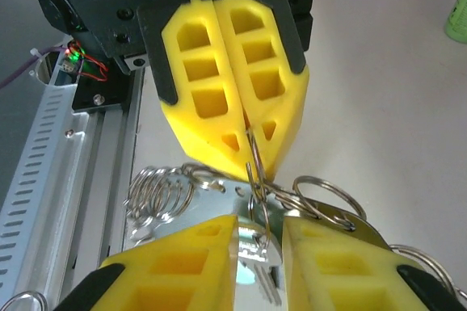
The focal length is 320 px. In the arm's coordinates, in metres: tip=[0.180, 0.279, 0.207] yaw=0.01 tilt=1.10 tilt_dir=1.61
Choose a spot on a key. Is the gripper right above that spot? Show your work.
Key: pixel (261, 260)
Going straight down, the gripper lands at: (263, 240)
Error right in the picture ≈ -0.001 m
Error up in the picture ≈ -0.003 m
Picture right, in the arm's axes = (cos(yaw), sin(yaw)) = (cos(0.01), sin(0.01)) = (1.000, 0.010)
Picture up, in the arm's axes = (-sin(yaw), cos(yaw)) = (-0.010, 1.000)
Move = error right × picture right + error up × picture up = -0.001 × (1.000, 0.010) + (-0.003) × (-0.010, 1.000) = (-0.001, -0.003) m
New position = tip + move = (0.180, 0.279) + (-0.001, -0.003) = (0.179, 0.276) m
Distance to move = √((-0.001)² + (-0.003)²) = 0.003 m
Lined up (within 0.02 m)? 0.003 < 0.02, so yes
